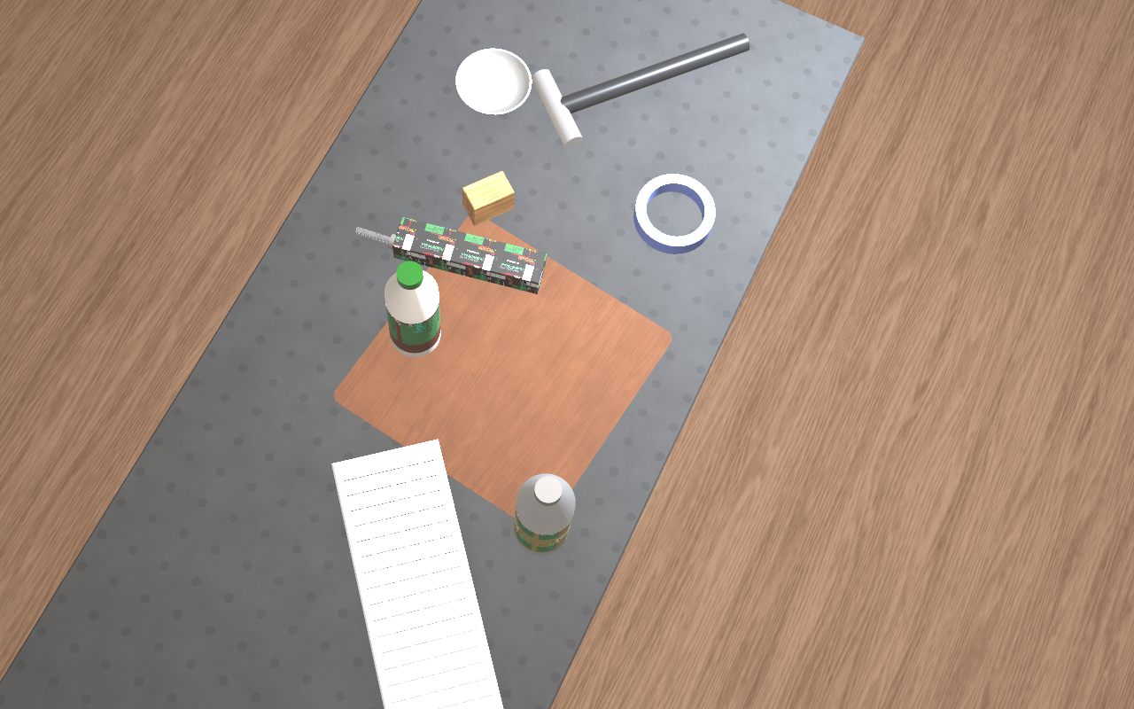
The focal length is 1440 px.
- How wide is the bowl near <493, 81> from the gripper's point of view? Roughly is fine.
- 0.1 m.
